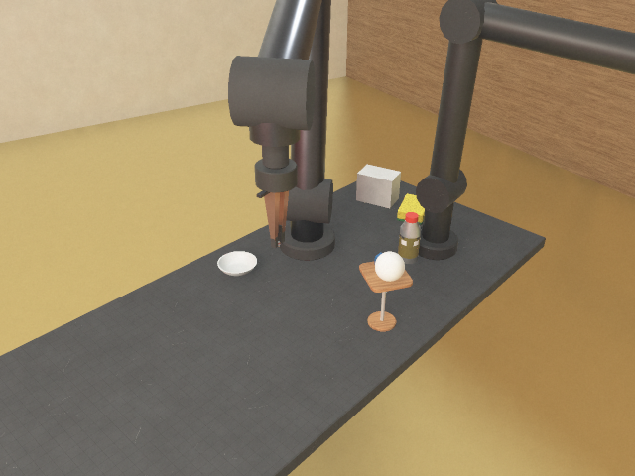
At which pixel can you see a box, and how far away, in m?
(378, 185), 1.587 m

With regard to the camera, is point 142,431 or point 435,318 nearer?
point 142,431

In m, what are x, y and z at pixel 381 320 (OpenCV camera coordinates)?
(0.132, 0.170, 1.191)

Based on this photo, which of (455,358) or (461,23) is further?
(455,358)

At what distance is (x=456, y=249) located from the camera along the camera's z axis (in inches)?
55.44

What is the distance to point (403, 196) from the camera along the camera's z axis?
1.67 meters

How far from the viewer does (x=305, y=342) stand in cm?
115.0

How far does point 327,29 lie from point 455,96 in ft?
1.00

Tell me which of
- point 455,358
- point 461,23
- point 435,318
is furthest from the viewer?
point 455,358

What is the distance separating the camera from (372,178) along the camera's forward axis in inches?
62.43

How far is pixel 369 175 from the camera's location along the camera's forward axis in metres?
1.59

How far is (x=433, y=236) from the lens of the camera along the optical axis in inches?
54.46

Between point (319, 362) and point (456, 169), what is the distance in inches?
20.89

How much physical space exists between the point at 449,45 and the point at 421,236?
0.46 m

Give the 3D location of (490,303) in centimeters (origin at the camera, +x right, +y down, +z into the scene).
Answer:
(76.5, 29.1, 253.8)

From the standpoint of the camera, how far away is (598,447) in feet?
6.20

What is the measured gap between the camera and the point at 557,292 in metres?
2.61

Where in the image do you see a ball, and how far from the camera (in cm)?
(389, 266), 107.3 cm

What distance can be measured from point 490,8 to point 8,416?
1.12 m
